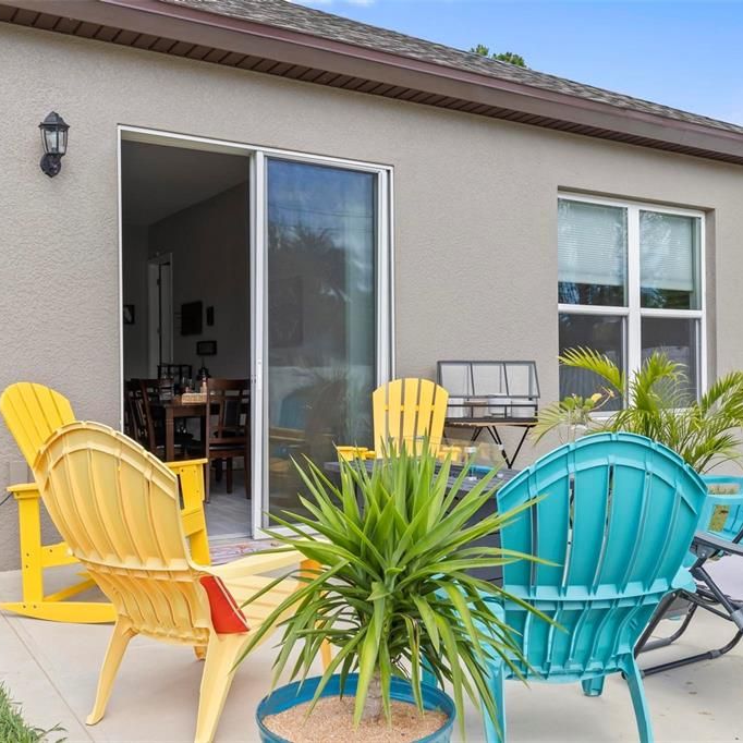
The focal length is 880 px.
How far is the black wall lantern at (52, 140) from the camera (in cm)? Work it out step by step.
Endpoints: (53, 111), (55, 177)
Real size ≈ 34.2 cm
Size in the image = √((55 − 53)² + (177 − 111)²) = 66 px
Distance = focal length × real size / size in the image = 880 × 34.2 / 66 = 456.0 cm
